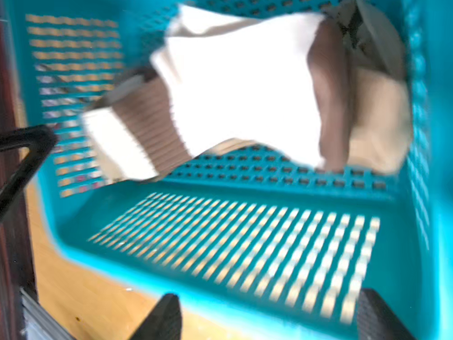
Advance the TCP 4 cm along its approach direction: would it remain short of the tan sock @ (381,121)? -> yes
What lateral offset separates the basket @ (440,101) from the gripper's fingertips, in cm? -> 6.4 cm to the right, approximately.
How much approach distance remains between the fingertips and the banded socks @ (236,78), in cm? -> Still 13.0 cm.
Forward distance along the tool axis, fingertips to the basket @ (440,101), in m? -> 0.040 m.
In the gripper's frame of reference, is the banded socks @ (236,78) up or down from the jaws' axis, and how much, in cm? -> The gripper should go 3.1 cm up.
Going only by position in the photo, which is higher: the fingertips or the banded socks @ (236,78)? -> In the photo, the banded socks @ (236,78) appears higher than the fingertips.
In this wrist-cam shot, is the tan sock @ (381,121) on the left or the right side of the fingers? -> Right!
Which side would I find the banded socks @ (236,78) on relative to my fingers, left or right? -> From what I can see, left.
